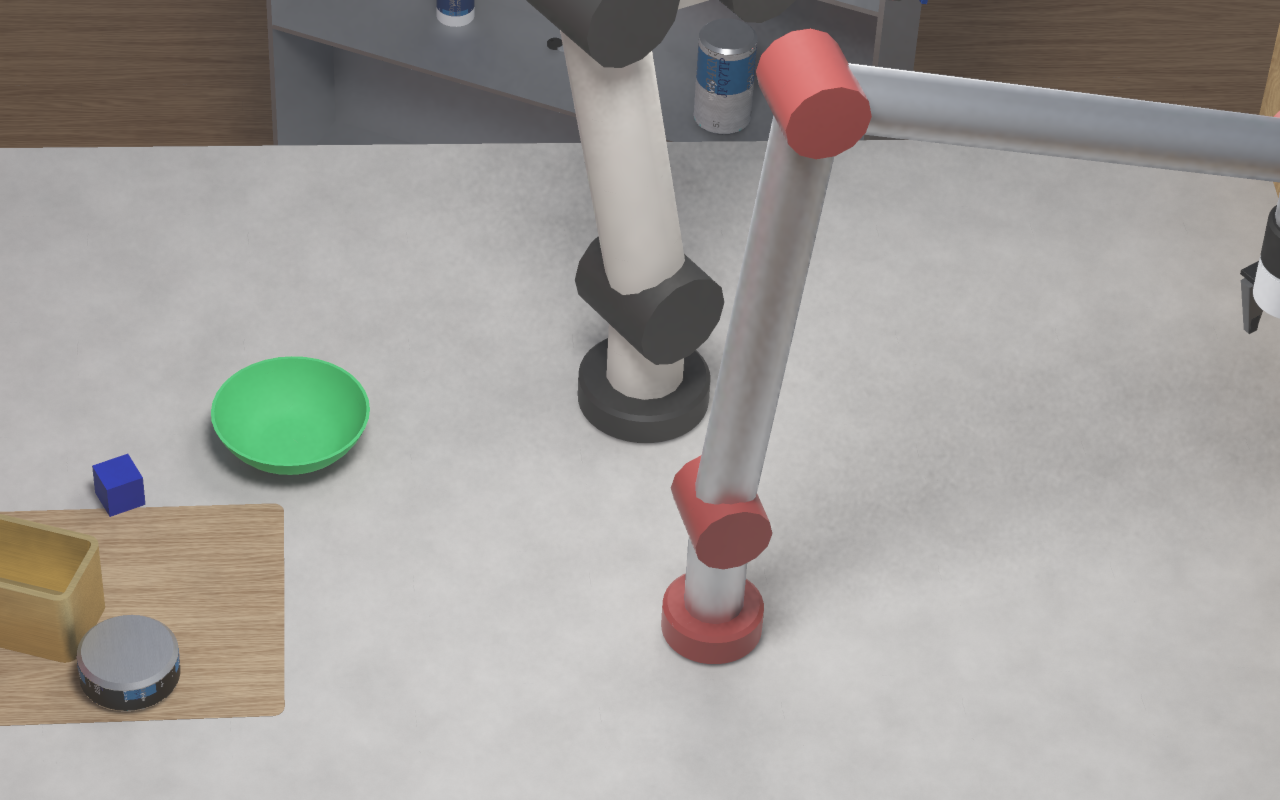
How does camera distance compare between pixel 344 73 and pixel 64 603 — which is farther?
pixel 344 73

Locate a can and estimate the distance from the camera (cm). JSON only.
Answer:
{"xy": [128, 663], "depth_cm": 266.4}

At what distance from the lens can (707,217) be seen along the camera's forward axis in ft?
10.390

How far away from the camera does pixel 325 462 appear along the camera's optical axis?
284.4 cm

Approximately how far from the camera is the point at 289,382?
293.7cm

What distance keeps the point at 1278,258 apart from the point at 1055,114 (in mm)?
298

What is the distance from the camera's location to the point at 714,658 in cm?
272.8

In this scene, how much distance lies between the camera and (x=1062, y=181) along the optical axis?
323.1cm

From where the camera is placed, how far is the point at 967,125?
2.409 m

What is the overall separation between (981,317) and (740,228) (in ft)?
0.854

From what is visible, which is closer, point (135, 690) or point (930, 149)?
point (135, 690)

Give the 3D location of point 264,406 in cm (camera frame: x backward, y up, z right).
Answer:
(-293.0, -0.6, -34.5)

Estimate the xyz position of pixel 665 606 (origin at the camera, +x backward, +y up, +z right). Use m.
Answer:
(-2.740, -0.178, 0.022)

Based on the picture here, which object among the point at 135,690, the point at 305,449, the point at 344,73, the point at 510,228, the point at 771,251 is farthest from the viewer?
the point at 344,73

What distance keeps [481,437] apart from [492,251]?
26.1 centimetres

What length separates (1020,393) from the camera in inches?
118.13

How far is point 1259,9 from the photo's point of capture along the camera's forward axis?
4.734 meters

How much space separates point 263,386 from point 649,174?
0.450 metres
